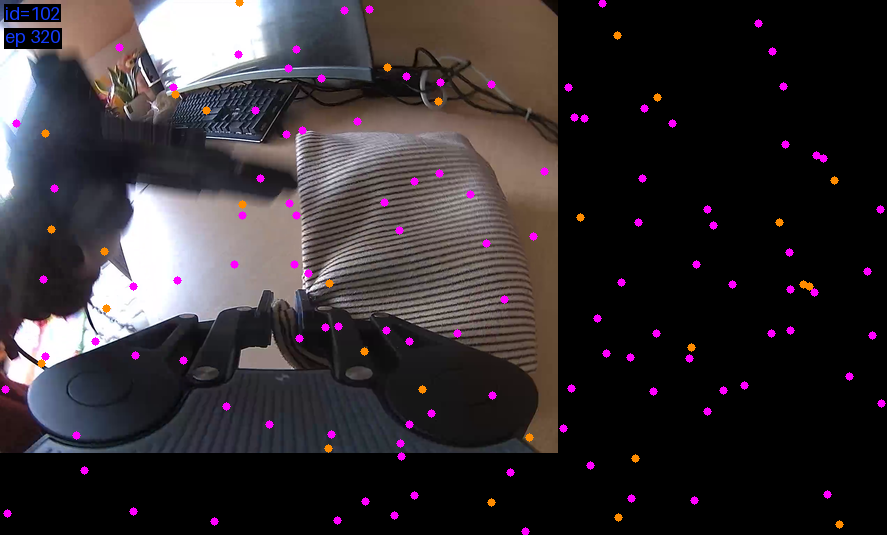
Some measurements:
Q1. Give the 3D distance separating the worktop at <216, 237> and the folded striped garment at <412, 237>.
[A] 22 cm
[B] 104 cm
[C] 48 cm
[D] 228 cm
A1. [A] 22 cm

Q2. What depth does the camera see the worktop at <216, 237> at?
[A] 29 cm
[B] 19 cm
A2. [A] 29 cm

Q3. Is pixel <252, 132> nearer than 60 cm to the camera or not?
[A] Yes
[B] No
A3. [A] Yes

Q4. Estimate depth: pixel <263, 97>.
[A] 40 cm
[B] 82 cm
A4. [A] 40 cm

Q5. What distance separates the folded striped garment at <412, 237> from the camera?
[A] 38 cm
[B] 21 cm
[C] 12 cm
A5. [C] 12 cm

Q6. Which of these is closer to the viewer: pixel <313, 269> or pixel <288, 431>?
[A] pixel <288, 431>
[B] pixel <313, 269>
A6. [A] pixel <288, 431>

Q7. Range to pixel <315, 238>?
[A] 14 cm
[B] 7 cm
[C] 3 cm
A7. [A] 14 cm

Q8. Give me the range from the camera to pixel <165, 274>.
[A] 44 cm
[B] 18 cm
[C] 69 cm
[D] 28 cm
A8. [D] 28 cm

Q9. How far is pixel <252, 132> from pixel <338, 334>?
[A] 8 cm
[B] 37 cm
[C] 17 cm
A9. [B] 37 cm

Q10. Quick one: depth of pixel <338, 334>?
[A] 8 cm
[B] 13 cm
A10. [A] 8 cm

